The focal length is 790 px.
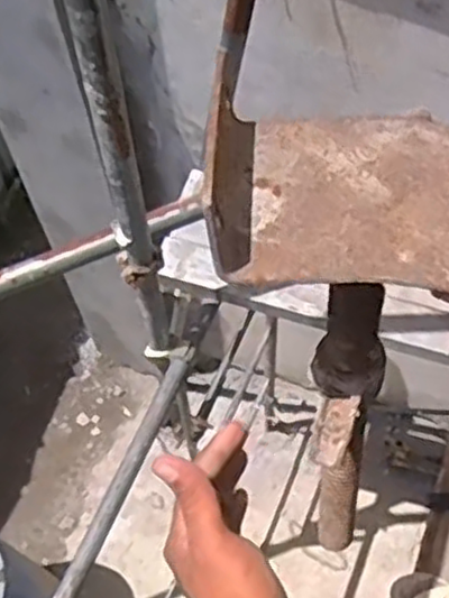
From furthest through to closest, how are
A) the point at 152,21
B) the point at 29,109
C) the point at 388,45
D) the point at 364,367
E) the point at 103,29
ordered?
the point at 29,109 → the point at 152,21 → the point at 388,45 → the point at 103,29 → the point at 364,367

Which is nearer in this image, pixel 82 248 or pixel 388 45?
pixel 82 248

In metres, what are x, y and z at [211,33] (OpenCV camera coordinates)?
(-0.032, -0.654, 1.990)

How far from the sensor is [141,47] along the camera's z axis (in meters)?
2.145

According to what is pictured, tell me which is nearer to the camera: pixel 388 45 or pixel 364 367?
pixel 364 367

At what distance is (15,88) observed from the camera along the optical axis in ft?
7.519

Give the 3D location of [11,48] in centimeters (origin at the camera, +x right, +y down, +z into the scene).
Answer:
(-57.2, -67.0, 216.9)

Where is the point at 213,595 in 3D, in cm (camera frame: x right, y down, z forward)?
(-0.6, 16.6, 43.3)

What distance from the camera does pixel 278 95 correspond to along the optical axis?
2011mm

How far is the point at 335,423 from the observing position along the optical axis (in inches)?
18.84

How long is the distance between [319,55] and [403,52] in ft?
0.655

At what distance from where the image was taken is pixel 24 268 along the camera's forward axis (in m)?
1.477

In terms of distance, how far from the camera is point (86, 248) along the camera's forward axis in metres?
1.475

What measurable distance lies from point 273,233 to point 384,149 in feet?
0.283

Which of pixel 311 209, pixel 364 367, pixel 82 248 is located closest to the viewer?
pixel 311 209

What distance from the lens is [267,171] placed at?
41.7 cm

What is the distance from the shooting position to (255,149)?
431mm

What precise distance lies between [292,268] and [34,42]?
77.65 inches

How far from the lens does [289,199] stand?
39.9 centimetres

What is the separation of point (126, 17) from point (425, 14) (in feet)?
2.525

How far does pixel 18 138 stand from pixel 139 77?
1.625 feet

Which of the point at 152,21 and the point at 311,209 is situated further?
the point at 152,21

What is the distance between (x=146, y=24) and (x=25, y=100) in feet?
1.574
